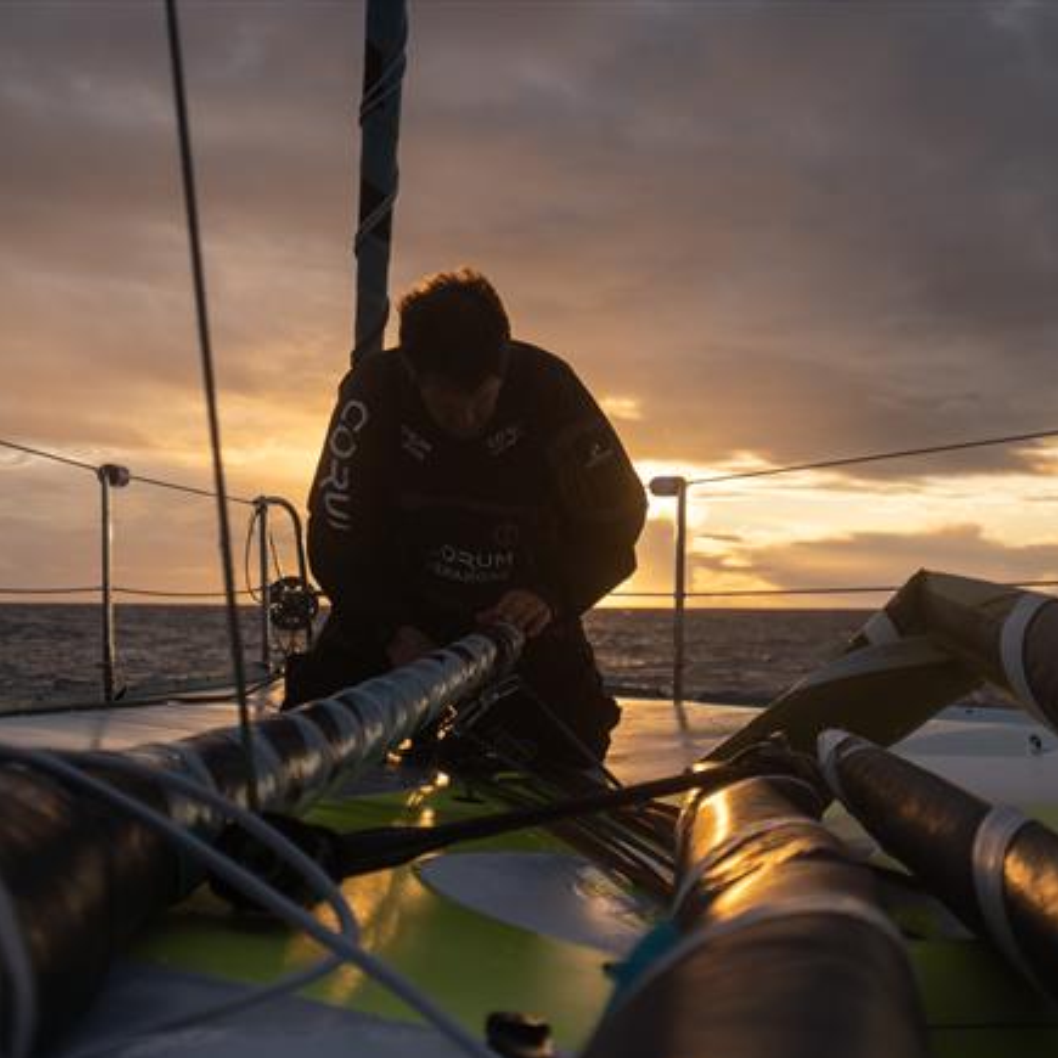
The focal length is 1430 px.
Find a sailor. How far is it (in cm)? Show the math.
Pixel: (470, 516)
Opposite edges: (431, 278), (519, 755)
Size in pixels = √((519 − 431)² + (755 − 278)²) = 485 px
True size ≈ 80.8 cm
Depth = focal length × true size / size in pixels = 1430 × 80.8 / 485 = 238.2 cm
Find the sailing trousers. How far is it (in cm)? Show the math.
Pixel: (514, 713)
Opposite edges: (290, 660), (621, 713)
Size in pixels = √((621 − 290)² + (713 − 660)²) = 335 px
True size ≈ 56.2 cm
Depth = focal length × true size / size in pixels = 1430 × 56.2 / 335 = 239.9 cm
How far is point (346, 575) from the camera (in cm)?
237.7
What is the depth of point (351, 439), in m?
2.330
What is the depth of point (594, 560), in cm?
247.4
